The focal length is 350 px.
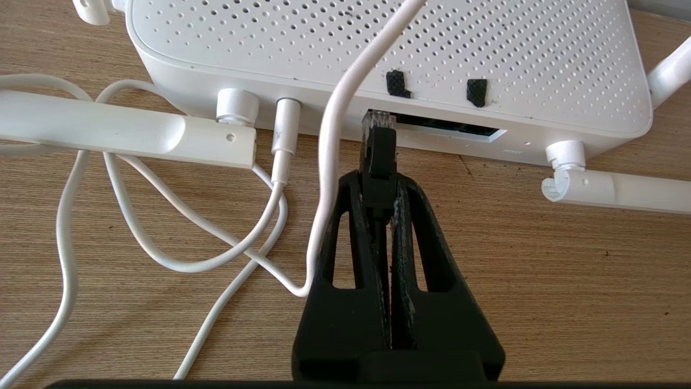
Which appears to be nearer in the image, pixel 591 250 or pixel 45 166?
pixel 45 166

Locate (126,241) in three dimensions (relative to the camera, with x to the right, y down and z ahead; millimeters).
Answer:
(-94, 18, 149)

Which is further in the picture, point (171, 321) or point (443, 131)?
point (443, 131)

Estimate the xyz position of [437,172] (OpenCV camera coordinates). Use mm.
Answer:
(50, -14, 192)

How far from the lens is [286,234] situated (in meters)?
0.16

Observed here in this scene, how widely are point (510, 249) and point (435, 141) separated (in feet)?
0.24

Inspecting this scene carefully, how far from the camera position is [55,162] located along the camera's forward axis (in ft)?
0.49

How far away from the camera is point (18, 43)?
0.525 feet

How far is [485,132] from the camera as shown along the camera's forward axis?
0.18 metres

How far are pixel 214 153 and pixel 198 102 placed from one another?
32 millimetres

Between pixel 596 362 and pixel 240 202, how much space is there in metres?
0.20

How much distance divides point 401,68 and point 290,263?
0.330 ft

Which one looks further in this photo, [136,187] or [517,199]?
[517,199]

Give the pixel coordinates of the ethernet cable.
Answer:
(378, 161)

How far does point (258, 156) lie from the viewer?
171 mm

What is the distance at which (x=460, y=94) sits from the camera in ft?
0.52

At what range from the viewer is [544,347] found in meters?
0.18

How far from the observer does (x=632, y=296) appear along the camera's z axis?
0.648 ft

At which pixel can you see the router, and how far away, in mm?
(435, 54), 161 mm
